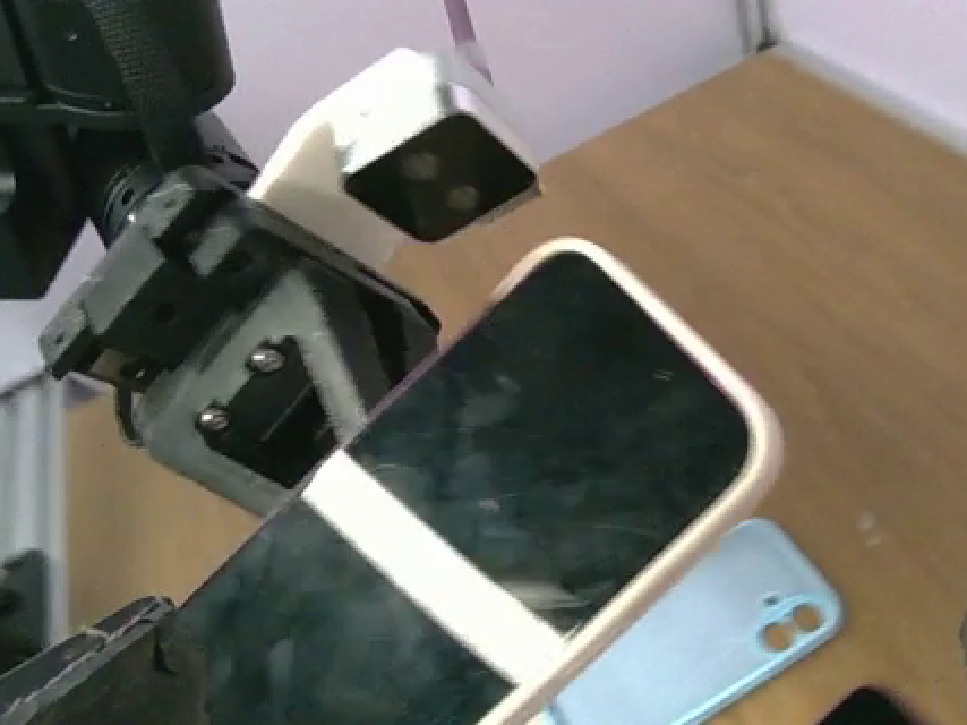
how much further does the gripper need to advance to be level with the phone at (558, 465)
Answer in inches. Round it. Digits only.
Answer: 3
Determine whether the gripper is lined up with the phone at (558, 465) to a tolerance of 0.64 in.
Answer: No.
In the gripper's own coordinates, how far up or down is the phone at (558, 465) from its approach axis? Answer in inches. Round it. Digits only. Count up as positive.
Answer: -1
